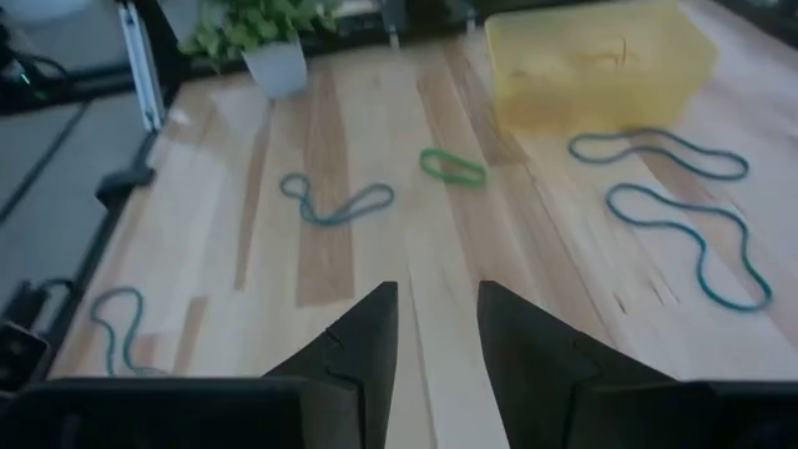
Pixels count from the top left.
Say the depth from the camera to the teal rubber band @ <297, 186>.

39.7 cm

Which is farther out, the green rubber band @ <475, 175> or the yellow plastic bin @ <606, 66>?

the yellow plastic bin

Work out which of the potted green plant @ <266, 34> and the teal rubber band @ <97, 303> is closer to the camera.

the teal rubber band

